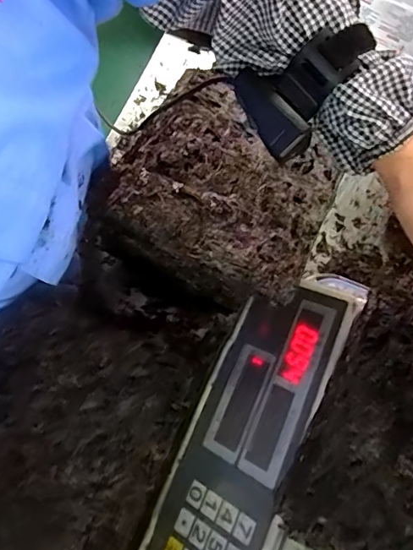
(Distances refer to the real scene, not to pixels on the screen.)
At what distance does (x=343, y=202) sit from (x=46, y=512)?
1.707 feet

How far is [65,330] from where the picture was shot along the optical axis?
454mm

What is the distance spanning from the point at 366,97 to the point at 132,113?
0.514 meters

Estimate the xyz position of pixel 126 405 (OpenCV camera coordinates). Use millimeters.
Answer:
(-67, 102, 449)

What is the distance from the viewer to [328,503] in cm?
37.1

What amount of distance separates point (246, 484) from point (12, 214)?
31.1cm

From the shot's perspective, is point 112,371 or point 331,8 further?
point 112,371

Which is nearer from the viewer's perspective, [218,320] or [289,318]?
[289,318]

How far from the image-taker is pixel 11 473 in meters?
0.422

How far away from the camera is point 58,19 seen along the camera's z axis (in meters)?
0.261

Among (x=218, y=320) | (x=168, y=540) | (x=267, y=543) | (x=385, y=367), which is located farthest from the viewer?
(x=218, y=320)

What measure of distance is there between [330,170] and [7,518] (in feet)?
1.247

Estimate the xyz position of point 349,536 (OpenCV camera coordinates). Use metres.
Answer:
(0.092, 0.161, 0.365)

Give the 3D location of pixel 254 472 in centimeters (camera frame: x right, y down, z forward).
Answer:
(4.0, 15.7, 45.9)

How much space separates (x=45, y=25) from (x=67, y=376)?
0.295 metres

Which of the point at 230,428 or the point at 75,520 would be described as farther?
the point at 230,428

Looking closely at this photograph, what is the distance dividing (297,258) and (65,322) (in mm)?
211

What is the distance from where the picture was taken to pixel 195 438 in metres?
0.493

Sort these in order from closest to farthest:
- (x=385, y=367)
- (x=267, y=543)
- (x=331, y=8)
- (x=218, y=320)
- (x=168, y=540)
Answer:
(x=331, y=8), (x=385, y=367), (x=267, y=543), (x=168, y=540), (x=218, y=320)

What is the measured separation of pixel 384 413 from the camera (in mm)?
381

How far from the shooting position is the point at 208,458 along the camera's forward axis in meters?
0.482

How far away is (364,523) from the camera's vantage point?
1.206ft

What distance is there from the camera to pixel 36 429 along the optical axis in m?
0.431
